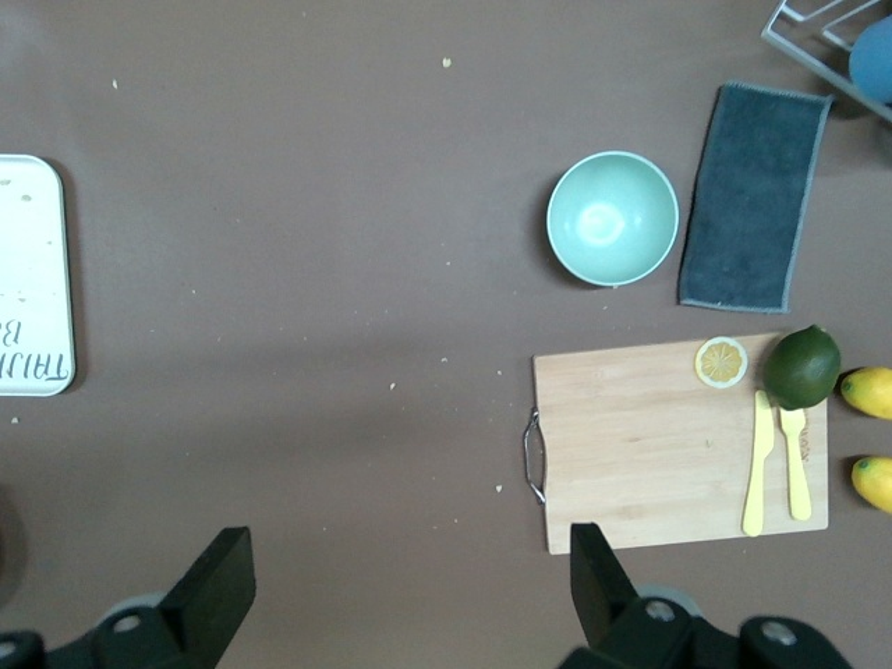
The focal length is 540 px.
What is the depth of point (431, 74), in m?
0.571
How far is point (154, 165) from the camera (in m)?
0.586
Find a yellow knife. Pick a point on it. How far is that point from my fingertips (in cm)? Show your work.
Where the fingertips would meet: pixel (413, 533), depth ≈ 16.4 cm
Yellow knife: pixel (763, 435), depth ≈ 60.5 cm
Forward = object depth − fingertip depth = 60.5 − 16.4 = 44.1 cm
Right of the fingertips ≈ 36.5 cm
Down from the fingertips ≈ 5.2 cm
Total distance = √(forward² + right² + down²) = √(44.1² + 36.5² + 5.2²) = 57.5 cm
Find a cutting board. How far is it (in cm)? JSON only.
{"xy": [648, 446], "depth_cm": 60.8}
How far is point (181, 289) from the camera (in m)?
0.602
